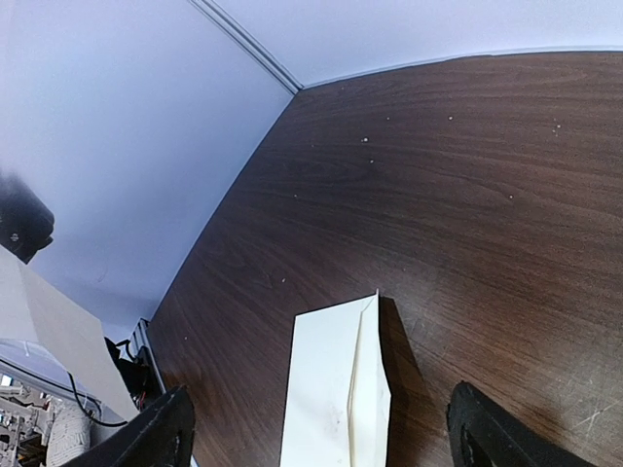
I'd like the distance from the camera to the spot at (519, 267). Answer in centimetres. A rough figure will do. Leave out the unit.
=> 24
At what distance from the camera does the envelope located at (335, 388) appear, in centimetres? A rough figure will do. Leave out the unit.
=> 29
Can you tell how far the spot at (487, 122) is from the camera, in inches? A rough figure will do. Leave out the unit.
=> 13
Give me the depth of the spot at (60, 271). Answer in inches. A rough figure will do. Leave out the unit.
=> 23
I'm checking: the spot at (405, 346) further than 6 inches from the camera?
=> yes
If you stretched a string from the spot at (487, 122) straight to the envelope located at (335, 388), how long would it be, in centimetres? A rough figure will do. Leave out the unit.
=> 34
